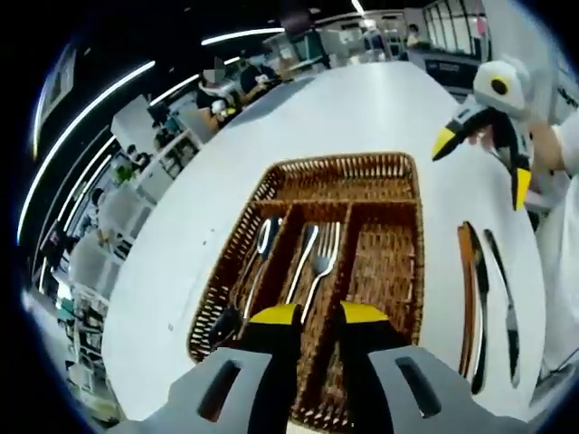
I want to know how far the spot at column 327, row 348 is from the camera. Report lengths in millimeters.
163 millimeters.
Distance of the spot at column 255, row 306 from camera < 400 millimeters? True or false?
True.
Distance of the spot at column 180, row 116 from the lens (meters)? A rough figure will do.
1.01 meters.
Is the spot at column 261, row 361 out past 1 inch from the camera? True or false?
True.
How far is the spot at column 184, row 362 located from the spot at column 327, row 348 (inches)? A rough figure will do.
10 inches.
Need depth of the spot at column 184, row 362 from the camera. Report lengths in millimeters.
200 millimeters.
